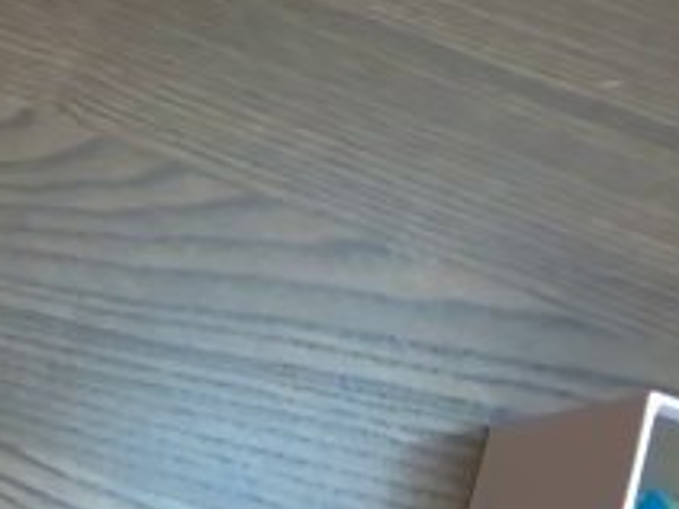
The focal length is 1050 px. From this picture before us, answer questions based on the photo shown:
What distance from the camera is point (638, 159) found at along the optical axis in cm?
46.3

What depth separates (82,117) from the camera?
1.305 ft

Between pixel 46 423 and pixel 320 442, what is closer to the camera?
pixel 46 423

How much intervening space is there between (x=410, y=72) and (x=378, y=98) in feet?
0.062

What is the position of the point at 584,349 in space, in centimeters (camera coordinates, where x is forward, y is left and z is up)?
(43.3, -8.9, -3.5)

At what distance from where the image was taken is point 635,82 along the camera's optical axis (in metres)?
0.472

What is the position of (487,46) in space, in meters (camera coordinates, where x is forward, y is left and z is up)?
(0.458, -0.059, 0.087)

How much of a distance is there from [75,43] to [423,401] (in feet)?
0.629

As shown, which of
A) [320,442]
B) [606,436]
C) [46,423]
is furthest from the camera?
[320,442]

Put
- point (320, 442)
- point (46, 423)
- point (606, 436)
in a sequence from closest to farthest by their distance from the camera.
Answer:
point (606, 436), point (46, 423), point (320, 442)

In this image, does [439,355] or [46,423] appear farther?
[439,355]

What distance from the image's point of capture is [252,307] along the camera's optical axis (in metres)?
0.399

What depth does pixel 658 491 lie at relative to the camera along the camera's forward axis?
1.343ft

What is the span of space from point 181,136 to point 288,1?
7.7 cm

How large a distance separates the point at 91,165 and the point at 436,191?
0.448ft

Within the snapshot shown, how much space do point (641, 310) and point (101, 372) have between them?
212mm

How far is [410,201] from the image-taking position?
1.408 feet

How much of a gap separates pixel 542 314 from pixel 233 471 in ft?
0.446

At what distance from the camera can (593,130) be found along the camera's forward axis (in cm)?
46.1

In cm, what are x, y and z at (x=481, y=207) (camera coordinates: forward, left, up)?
(43.7, -5.3, 1.9)

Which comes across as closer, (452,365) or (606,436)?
(606,436)

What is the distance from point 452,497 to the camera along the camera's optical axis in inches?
15.87

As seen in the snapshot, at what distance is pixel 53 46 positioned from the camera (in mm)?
402
